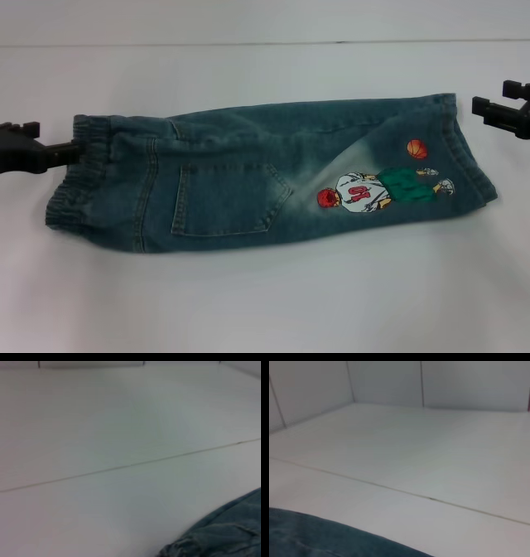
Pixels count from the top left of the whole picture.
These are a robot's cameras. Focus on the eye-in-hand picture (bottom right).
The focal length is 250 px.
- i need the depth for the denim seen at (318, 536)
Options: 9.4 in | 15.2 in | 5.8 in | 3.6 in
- 15.2 in
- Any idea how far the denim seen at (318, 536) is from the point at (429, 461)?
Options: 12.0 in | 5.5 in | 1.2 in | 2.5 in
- 12.0 in
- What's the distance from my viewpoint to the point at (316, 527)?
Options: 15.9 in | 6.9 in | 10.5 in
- 15.9 in
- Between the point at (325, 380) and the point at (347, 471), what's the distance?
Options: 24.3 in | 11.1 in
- 24.3 in
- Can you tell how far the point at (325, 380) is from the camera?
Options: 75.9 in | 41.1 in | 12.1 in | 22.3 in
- 41.1 in
